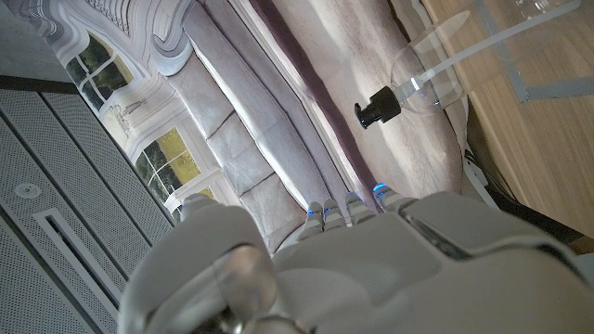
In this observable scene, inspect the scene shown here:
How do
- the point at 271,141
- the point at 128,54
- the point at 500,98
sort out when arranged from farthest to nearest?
the point at 128,54
the point at 271,141
the point at 500,98

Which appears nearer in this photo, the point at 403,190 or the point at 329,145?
the point at 403,190

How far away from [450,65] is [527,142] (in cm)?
25.3

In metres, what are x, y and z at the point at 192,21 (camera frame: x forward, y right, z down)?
(0.452, -0.220, -0.305)

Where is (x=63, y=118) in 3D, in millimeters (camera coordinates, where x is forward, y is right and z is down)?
(1262, -1401, -309)

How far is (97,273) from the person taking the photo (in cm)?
102.7

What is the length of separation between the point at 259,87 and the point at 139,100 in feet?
1.405

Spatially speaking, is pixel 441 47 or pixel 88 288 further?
pixel 88 288

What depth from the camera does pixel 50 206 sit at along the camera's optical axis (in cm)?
101.1

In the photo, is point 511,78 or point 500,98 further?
point 500,98

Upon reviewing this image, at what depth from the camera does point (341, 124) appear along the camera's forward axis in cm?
46.0

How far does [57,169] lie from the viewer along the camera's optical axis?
1.109 metres

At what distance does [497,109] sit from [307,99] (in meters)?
0.335

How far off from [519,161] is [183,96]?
78.2cm

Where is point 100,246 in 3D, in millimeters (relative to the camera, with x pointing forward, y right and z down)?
(1098, -1023, 357)

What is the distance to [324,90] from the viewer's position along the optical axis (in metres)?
0.449

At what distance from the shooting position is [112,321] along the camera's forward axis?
0.977m

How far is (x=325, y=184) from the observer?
0.534 m

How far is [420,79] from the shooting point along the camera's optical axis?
0.633 feet

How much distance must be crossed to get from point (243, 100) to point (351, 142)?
288mm

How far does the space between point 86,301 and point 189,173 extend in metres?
0.877

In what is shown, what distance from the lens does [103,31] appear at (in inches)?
22.70

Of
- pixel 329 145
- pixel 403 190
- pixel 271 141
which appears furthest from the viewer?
pixel 271 141
